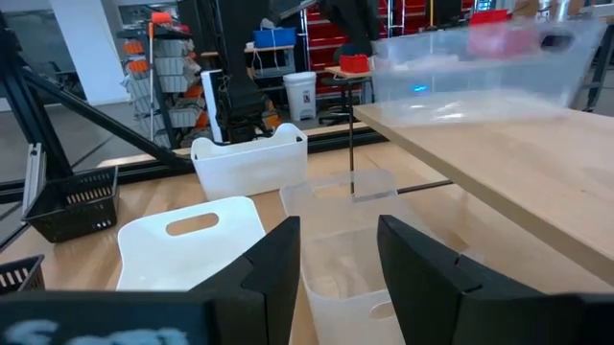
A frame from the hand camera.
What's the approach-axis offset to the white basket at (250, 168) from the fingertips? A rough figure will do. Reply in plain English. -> The forward offset of the white basket at (250, 168) from the gripper's fingertips along the gripper's axis is 37 centimeters.
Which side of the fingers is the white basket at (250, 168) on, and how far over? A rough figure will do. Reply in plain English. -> Measured sideways from the fingers, the position of the white basket at (250, 168) is 10 centimeters to the left.
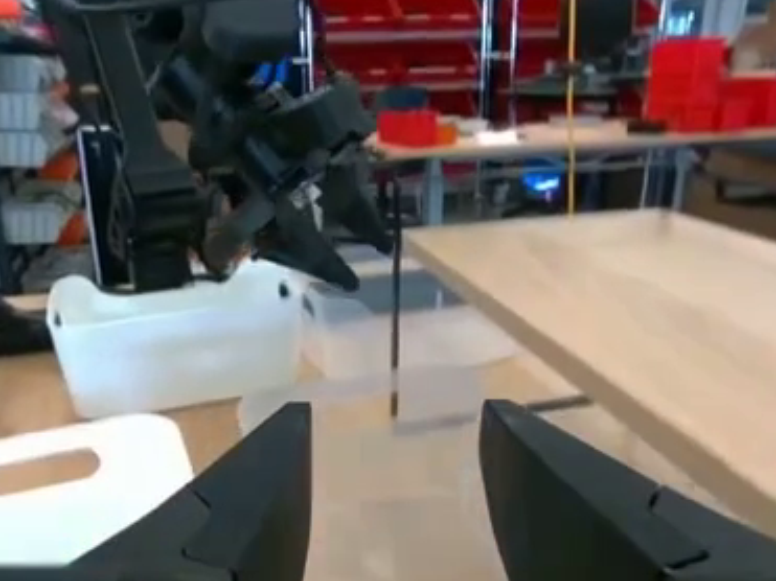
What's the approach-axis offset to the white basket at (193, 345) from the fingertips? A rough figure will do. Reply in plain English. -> The forward offset of the white basket at (193, 345) from the gripper's fingertips along the gripper's axis is 36 centimeters.
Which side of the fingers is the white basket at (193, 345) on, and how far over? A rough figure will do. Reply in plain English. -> Measured sideways from the fingers, the position of the white basket at (193, 345) is 11 centimeters to the left.
